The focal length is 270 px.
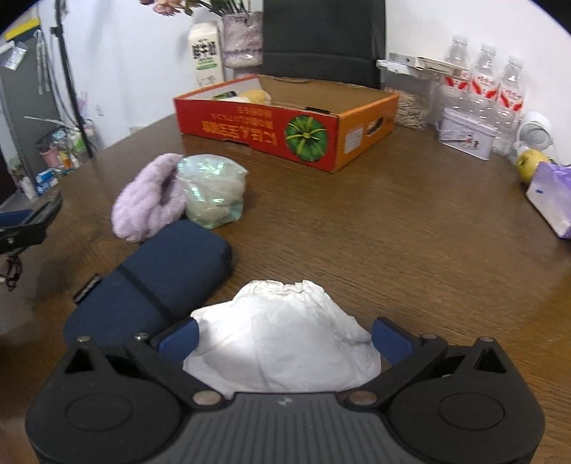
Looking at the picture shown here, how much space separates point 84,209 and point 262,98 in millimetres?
324

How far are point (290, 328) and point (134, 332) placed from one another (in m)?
0.091

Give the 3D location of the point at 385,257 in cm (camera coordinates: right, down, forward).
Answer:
(8.0, 0.0, 20.3)

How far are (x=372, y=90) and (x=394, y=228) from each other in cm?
30.8

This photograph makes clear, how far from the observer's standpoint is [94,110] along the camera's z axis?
1.181 meters

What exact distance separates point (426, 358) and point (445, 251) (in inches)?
6.70

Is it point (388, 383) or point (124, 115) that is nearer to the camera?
point (388, 383)

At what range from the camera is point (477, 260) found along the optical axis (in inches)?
7.74

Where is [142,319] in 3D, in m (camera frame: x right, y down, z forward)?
(-0.086, 0.037, 0.139)

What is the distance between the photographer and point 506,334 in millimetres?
145

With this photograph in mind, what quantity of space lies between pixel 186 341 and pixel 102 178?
1.243 ft

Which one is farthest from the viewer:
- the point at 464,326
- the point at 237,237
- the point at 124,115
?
the point at 124,115

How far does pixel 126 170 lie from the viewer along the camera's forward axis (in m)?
0.346

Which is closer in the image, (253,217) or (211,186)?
(211,186)

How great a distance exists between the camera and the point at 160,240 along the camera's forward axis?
7.28 inches

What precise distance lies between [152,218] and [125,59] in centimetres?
122.4

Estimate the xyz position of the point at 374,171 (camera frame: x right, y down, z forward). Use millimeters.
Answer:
(106, -104, 299)

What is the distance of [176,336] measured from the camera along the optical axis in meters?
0.100

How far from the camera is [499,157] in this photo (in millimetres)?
371

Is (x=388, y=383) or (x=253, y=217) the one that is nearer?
(x=388, y=383)

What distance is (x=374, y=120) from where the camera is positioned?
313 millimetres

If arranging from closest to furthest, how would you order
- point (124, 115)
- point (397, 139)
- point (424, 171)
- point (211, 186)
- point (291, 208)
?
point (211, 186), point (291, 208), point (424, 171), point (397, 139), point (124, 115)

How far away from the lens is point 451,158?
0.340 m
